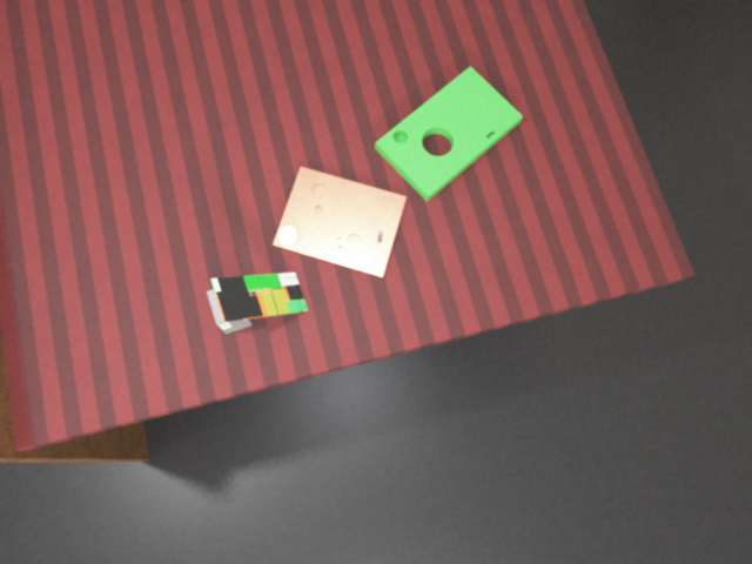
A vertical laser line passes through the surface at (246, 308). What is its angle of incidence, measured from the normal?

41°

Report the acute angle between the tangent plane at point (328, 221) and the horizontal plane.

0°

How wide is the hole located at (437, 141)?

5cm

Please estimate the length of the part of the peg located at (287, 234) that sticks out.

1cm

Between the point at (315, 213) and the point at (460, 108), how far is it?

29cm

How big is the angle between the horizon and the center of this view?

74°

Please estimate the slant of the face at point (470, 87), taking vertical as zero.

90°

